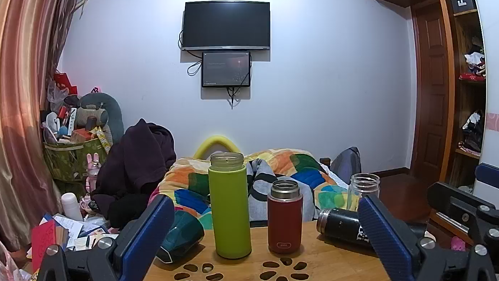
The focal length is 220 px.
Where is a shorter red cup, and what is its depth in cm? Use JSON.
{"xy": [285, 217], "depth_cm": 33.9}
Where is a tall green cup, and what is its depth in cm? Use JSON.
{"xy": [230, 206], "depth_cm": 32.7}
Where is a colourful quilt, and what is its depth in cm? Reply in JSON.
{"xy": [298, 161], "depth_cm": 107.9}
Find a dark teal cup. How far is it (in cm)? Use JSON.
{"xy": [180, 235], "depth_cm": 31.7}
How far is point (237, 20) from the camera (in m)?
1.679
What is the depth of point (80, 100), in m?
1.443
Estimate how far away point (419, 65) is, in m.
2.029
